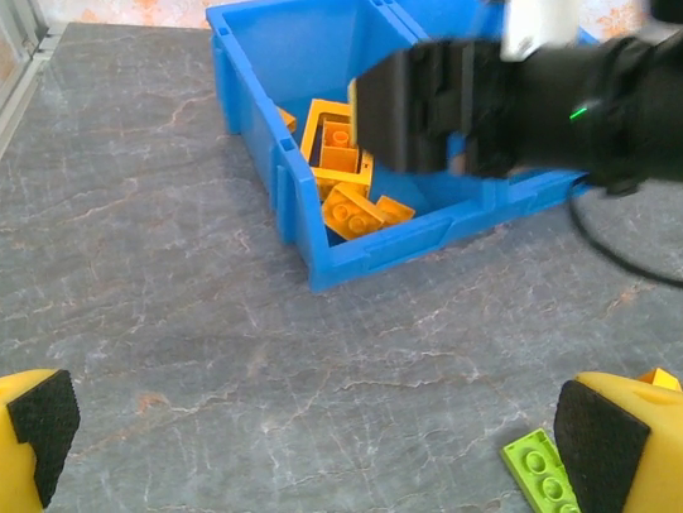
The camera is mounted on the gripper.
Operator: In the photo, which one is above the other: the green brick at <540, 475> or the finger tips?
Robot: the finger tips
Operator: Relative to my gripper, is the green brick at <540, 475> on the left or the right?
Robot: right
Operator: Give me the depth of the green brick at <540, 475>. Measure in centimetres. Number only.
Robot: 31.0
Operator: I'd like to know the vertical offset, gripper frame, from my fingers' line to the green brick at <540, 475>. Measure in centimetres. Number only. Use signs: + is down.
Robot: 21.3
